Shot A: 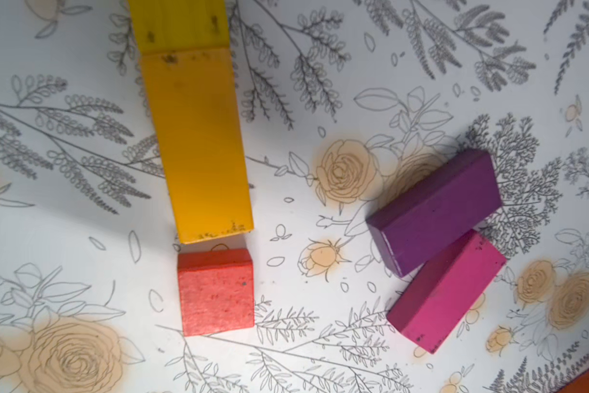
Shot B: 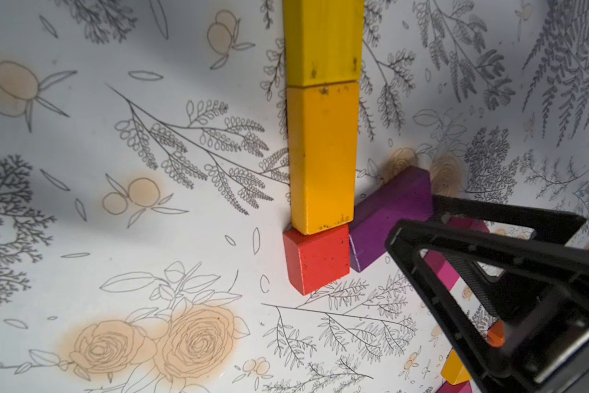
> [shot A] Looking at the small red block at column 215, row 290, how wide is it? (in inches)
1 inch
